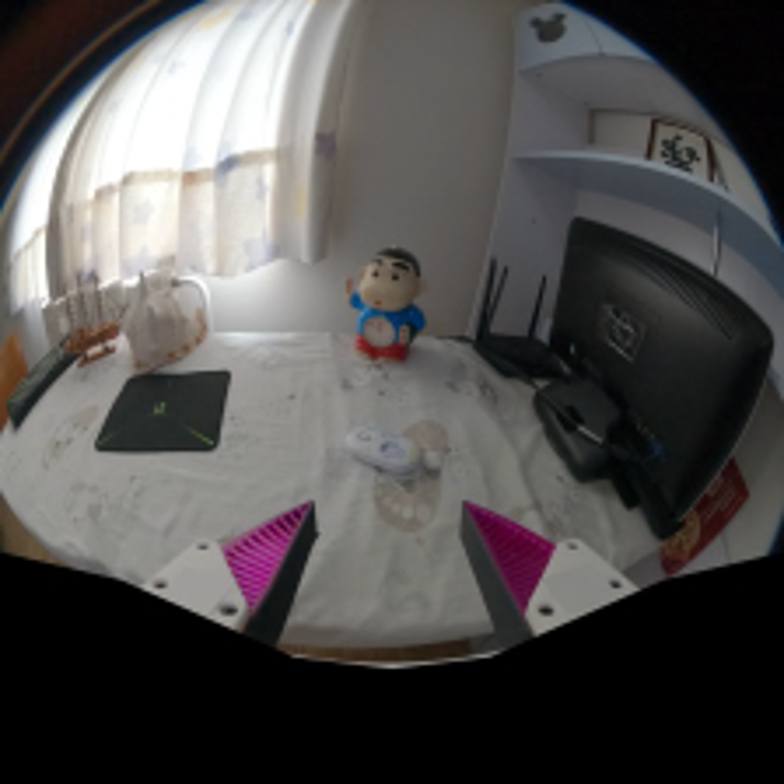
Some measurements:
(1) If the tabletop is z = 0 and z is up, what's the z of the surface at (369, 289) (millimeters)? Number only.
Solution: 151
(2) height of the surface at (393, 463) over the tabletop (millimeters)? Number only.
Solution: 17
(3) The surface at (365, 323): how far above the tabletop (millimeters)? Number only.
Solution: 76
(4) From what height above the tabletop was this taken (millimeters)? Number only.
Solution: 321
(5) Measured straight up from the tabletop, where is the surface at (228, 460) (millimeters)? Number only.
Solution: 0
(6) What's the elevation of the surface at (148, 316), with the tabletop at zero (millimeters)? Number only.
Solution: 117
